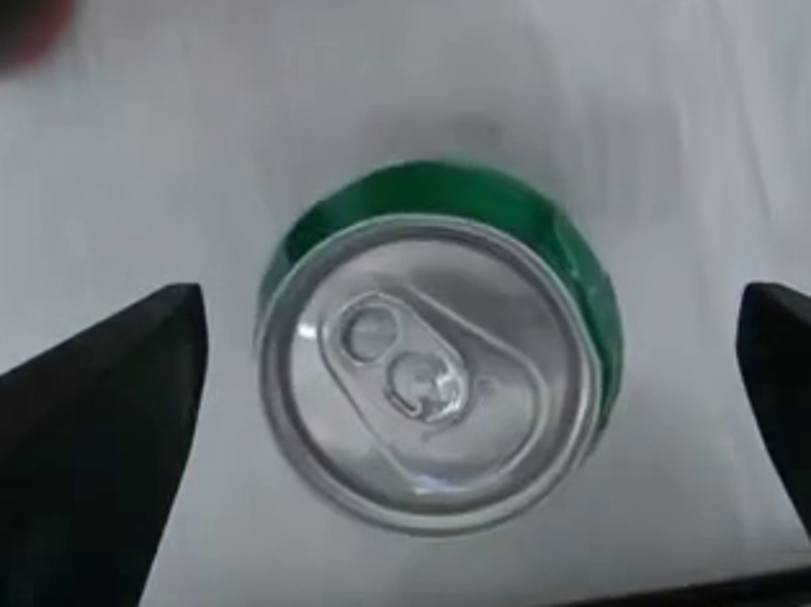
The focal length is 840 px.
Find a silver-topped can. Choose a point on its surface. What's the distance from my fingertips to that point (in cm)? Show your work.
Where the fingertips would meet: pixel (486, 337), depth ≈ 10.9 cm
Silver-topped can: pixel (441, 320), depth ≈ 14.7 cm
Ahead = object depth − fingertip depth = 14.7 − 10.9 = 3.8 cm
Right of the fingertips ≈ -0.4 cm
Down from the fingertips ≈ 0.3 cm
Straight-line distance = √(ahead² + right² + down²) = √(3.8² + (-0.4)² + 0.3²) = 3.8 cm
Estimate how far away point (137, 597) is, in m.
0.087
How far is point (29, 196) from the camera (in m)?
0.265
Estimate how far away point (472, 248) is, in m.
0.144
